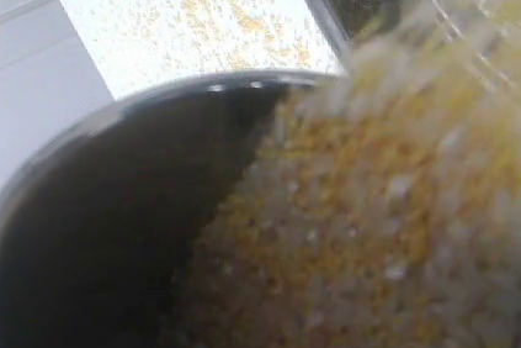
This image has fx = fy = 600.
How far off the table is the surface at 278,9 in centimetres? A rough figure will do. 0
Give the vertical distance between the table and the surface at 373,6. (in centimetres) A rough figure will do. 4
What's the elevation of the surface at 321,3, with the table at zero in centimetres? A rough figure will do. 6
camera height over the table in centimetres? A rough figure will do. 17
